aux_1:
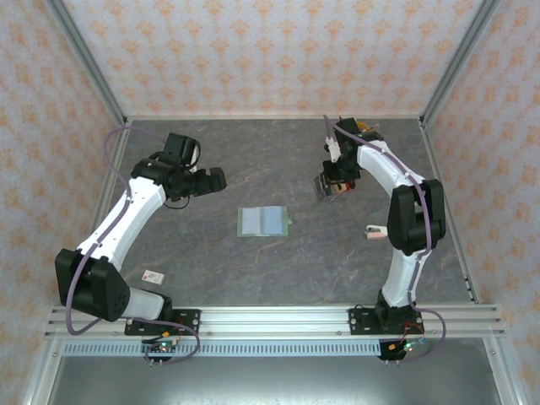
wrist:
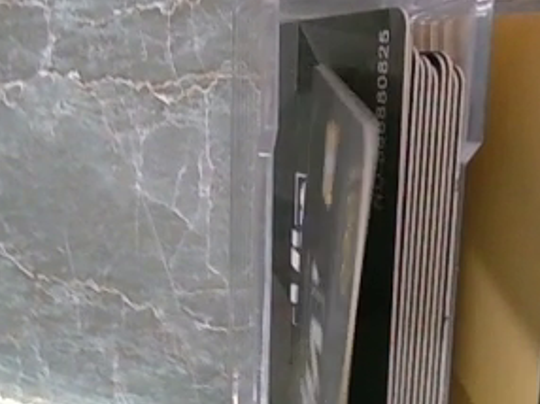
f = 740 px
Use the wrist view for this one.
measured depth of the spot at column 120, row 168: 17.6 cm.
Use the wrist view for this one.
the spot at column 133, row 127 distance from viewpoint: 17.3 cm.
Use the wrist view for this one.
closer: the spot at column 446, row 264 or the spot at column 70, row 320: The spot at column 446, row 264.
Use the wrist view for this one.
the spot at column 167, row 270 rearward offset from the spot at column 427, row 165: 7.5 cm.
